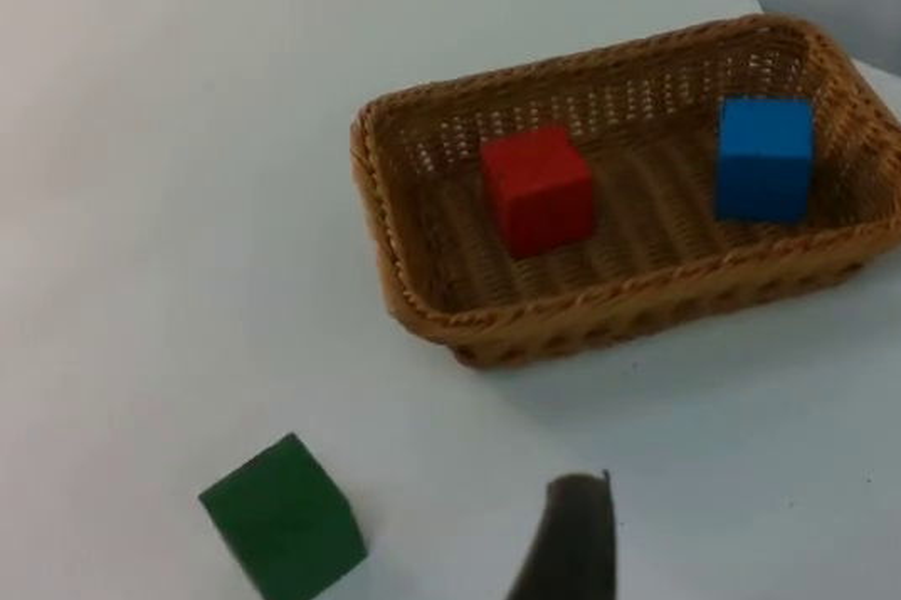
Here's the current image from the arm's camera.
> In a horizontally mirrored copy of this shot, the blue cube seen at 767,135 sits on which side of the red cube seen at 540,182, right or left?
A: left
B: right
A: left
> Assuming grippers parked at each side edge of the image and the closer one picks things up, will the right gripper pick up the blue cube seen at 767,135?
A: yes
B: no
A: yes
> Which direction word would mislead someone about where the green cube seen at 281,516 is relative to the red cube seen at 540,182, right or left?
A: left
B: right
B: right
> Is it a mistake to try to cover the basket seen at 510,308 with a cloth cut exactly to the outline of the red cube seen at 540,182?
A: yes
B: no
A: yes
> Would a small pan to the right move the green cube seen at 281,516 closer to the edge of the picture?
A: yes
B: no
A: yes
